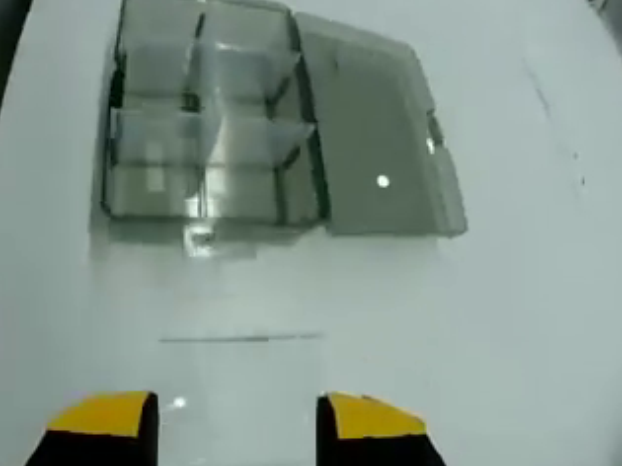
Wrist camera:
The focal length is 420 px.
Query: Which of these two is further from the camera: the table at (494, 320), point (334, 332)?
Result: The table at (494, 320).
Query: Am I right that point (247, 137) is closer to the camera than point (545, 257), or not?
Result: Yes.
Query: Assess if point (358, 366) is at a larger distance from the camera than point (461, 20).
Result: No.
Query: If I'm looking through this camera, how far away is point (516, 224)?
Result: Roughly 0.357 metres.
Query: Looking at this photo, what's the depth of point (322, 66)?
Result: Roughly 0.281 metres.
